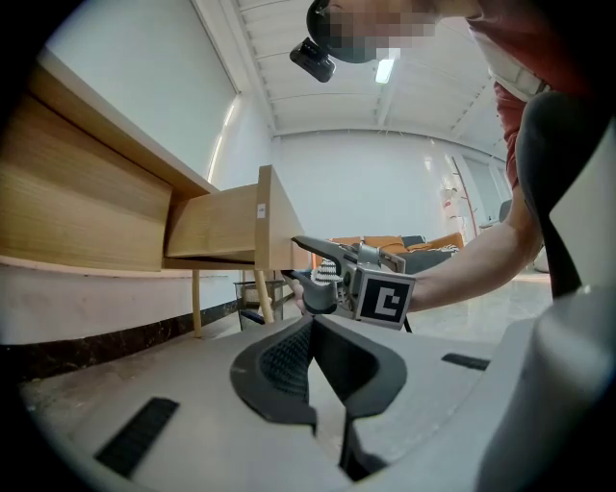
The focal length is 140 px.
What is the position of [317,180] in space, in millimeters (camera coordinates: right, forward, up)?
(153, 2017, 933)

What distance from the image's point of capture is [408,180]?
200.9cm

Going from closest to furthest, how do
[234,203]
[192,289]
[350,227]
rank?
[234,203] < [192,289] < [350,227]

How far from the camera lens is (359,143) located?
208.8 cm

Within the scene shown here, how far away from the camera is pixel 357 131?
2.121 metres

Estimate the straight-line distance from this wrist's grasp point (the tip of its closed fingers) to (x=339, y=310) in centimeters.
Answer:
7.9

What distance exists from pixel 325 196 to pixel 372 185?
768 millimetres

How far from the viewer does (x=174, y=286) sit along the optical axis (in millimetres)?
522

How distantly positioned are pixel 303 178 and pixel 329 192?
17.39 inches

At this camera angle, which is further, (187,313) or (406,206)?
(406,206)

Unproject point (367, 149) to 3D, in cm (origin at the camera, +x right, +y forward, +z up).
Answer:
(101.6, 207.5, 158.6)

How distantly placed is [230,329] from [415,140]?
12.664 ft

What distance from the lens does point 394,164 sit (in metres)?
2.043

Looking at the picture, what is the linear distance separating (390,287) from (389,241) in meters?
2.214

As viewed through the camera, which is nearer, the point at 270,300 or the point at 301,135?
the point at 270,300

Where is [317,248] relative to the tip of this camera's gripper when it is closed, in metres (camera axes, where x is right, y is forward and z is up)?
(0.008, 0.110, 0.046)

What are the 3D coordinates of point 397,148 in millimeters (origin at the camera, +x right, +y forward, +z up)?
(1626, 2078, 1718)

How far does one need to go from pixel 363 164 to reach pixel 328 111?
45.25 inches

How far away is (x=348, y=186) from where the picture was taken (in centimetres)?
200.4

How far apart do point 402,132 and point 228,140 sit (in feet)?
9.944

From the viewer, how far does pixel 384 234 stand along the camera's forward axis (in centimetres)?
193.4

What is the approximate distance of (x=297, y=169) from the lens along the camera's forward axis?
2041 mm

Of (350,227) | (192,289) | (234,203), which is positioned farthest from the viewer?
(350,227)

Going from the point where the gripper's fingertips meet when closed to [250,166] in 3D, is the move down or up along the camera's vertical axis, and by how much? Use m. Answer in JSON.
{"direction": "up", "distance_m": 1.042}

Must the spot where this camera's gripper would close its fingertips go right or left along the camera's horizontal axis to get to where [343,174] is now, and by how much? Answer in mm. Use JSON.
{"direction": "right", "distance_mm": 541}

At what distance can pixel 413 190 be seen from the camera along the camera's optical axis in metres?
1.987

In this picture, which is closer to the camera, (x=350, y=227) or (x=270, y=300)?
(x=270, y=300)
